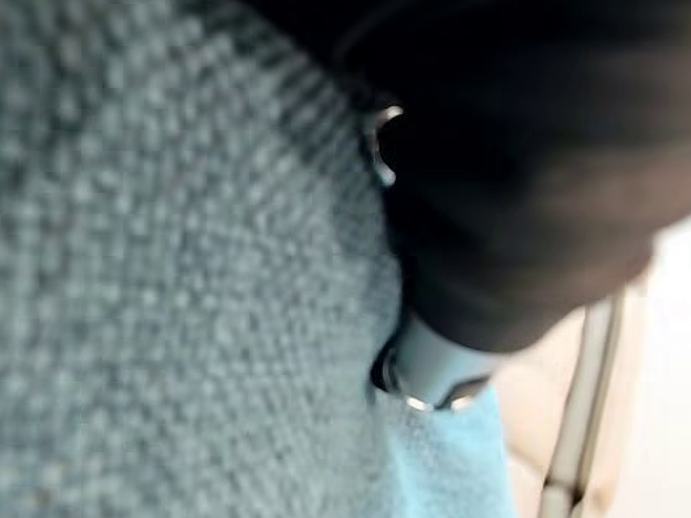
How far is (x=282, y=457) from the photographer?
74 millimetres

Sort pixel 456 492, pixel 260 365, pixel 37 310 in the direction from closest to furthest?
pixel 37 310, pixel 260 365, pixel 456 492

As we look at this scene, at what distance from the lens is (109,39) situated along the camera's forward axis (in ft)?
0.165

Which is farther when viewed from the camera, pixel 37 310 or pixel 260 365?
pixel 260 365

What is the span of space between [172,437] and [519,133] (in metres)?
0.063

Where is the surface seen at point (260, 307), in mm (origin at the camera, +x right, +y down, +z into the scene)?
(-14, 8, 68)

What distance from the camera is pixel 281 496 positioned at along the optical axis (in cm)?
7.5

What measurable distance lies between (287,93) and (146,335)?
0.137 ft

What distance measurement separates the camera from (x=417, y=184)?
0.066m

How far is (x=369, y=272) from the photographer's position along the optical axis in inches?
3.23

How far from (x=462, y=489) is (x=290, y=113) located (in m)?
0.111

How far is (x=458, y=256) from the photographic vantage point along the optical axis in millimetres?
69

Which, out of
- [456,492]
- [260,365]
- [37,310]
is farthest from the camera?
[456,492]

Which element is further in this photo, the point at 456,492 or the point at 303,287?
the point at 456,492

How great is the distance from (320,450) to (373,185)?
55mm

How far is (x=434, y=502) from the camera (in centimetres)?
10.8

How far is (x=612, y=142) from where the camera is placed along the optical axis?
5.0 centimetres

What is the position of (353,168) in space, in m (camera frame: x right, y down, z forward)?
(0.001, -0.016, 0.077)

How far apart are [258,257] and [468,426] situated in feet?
0.277

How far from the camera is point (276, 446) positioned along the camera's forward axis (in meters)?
0.073

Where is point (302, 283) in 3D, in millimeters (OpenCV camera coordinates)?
(-8, 5, 74)

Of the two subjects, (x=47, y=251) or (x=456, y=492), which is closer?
(x=47, y=251)
